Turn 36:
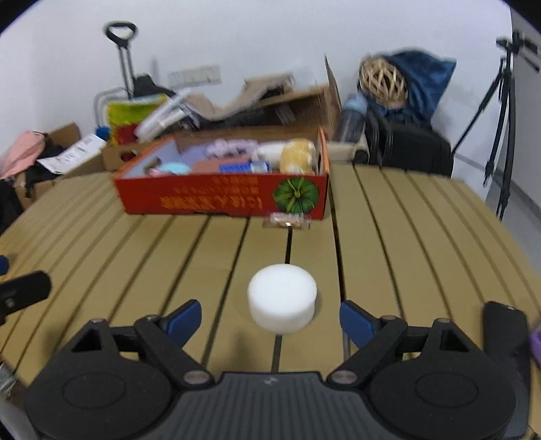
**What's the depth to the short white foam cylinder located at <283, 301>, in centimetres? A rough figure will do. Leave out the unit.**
20

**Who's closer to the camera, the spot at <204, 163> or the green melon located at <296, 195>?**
green melon located at <296, 195>

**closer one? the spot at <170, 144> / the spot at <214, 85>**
spot at <170, 144>

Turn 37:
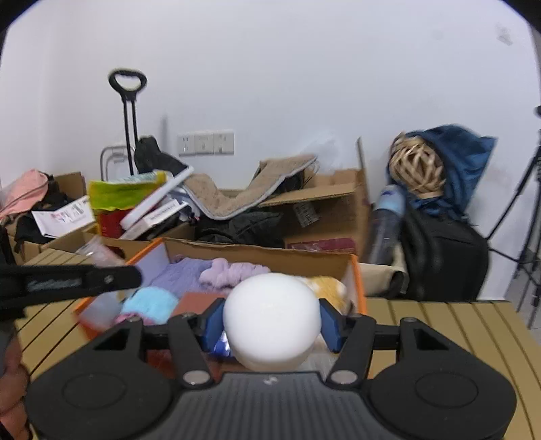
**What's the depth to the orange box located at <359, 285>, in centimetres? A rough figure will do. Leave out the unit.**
29

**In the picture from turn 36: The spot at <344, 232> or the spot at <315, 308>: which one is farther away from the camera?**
spot at <344, 232>

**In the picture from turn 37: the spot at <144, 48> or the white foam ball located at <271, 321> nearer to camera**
white foam ball located at <271, 321>

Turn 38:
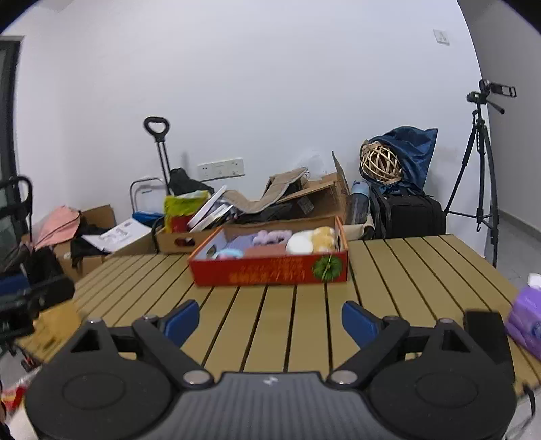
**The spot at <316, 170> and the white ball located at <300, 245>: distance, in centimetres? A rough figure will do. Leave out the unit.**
66

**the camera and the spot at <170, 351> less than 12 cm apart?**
yes

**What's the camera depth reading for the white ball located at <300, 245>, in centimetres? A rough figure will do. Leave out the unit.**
59

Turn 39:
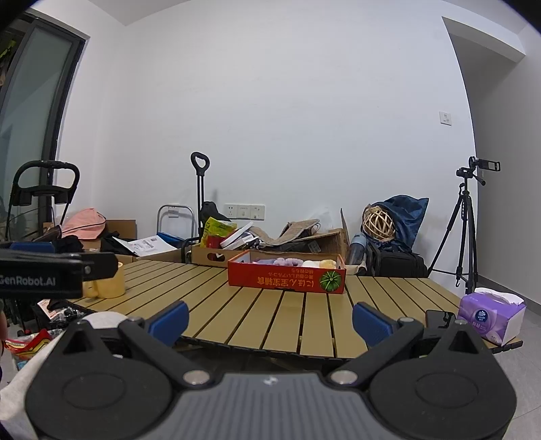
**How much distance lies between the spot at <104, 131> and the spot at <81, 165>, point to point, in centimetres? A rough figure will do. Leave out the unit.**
35

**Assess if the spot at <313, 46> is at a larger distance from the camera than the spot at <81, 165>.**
no

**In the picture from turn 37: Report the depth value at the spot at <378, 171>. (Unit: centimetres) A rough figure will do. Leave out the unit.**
83

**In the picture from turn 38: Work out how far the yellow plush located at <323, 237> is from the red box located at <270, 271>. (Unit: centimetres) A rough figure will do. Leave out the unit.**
17

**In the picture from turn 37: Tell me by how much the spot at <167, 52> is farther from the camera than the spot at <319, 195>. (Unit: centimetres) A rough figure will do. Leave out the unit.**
32

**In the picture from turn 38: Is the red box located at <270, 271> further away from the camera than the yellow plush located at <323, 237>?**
no

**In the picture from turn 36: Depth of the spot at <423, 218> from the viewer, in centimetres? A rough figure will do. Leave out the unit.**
34

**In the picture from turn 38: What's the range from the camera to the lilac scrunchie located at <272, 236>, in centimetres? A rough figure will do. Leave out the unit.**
64

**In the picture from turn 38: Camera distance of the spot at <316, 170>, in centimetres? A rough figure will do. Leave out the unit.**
112

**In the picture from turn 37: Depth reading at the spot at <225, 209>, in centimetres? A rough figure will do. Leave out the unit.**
49

